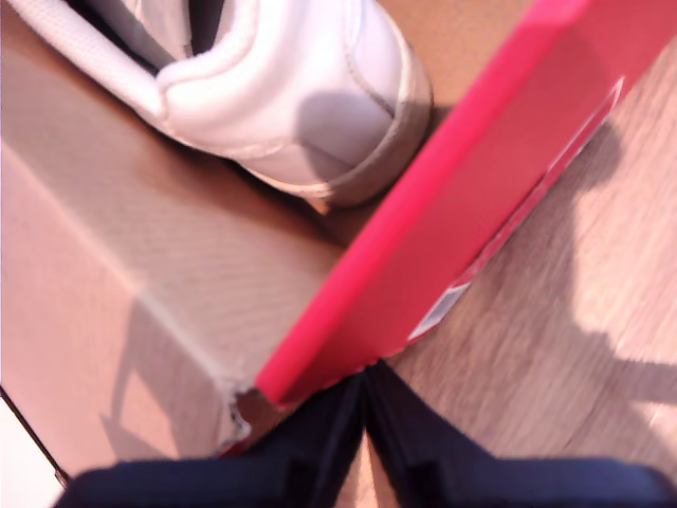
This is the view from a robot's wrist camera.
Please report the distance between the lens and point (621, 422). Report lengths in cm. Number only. 16.0
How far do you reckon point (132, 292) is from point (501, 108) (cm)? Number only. 6.8
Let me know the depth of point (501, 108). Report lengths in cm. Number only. 6.6
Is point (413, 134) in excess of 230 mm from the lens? Nope.
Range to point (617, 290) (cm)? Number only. 16.1
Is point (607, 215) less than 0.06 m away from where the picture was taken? Nope.
